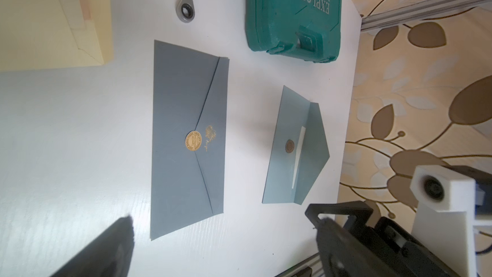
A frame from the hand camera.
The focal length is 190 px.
What lateral offset do the fingertips have to make up to be aligned with the small gold emblem @ (x=211, y=134)? [centimeters]
Answer: left: 2.1 cm
Looking at this photo, what's the depth of the round gold seal @ (x=193, y=141)? [centimeters]
Answer: 25.7 cm
left or right for the round gold seal @ (x=193, y=141)
Answer: left
